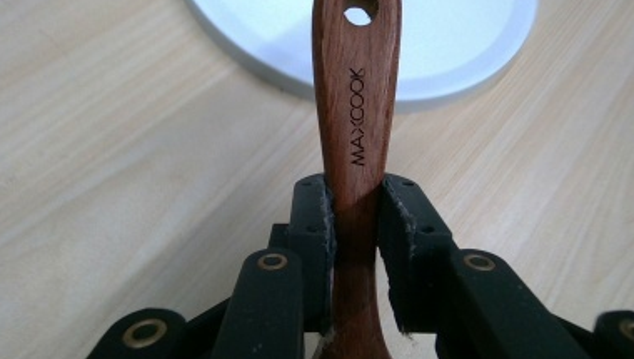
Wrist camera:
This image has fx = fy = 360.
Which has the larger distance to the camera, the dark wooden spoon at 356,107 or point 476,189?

point 476,189

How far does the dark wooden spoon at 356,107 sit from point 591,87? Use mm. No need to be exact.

193

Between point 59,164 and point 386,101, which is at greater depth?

point 59,164

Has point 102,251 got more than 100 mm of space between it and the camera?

Yes.

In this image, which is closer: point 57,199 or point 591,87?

point 57,199

